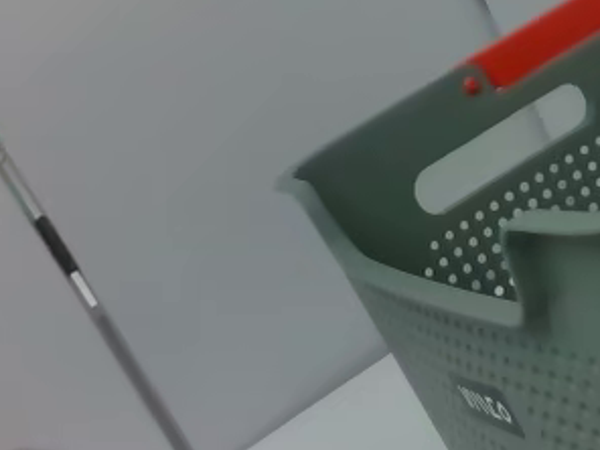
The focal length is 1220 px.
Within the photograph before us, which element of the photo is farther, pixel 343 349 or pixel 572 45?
pixel 343 349

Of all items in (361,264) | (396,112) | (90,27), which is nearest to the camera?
(361,264)

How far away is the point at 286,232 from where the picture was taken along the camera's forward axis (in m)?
0.900

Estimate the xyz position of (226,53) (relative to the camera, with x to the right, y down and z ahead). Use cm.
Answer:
(-5.2, -12.1, 87.5)

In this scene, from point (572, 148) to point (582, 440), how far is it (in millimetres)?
289

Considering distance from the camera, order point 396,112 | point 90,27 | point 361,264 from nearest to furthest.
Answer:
point 361,264, point 396,112, point 90,27

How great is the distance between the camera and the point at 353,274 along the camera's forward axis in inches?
20.97

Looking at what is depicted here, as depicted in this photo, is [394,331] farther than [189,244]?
No

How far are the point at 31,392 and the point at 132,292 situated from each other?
0.093 m

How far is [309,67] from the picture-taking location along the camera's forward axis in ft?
2.928

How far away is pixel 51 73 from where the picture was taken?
843 millimetres

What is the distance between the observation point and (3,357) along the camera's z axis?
0.856 m

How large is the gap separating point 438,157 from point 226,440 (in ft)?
1.125

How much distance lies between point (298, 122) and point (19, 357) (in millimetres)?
250

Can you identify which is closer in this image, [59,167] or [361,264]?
[361,264]

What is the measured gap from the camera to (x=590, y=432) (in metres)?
0.396

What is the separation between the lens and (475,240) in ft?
2.140

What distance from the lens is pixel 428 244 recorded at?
64.6 cm

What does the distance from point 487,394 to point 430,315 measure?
0.122 ft

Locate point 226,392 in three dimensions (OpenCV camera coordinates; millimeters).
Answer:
(-53, 120, 900)

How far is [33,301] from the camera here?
33.72 inches

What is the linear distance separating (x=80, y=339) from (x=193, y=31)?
22.7cm

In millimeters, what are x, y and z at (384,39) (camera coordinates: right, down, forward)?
(62, -138, 906)
